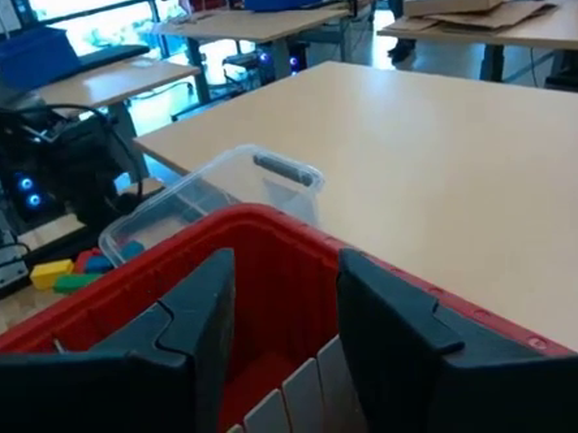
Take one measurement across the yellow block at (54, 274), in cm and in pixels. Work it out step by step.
True size ≈ 6.4 cm
Edge pixels: (32, 279), (71, 271)
Size in pixels = √((71 − 32)² + (279 − 271)²) = 40 px
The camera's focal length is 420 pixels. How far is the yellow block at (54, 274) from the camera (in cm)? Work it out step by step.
Distance = focal length × true size ÷ size in pixels = 420 × 6.4 ÷ 40 = 67.2 cm
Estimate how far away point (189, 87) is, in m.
3.727
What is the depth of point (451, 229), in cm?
59.1
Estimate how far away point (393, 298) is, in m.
0.076
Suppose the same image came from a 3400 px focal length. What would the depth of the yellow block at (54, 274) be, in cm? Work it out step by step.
Distance = focal length × true size ÷ size in pixels = 3400 × 6.4 ÷ 40 = 544.0 cm
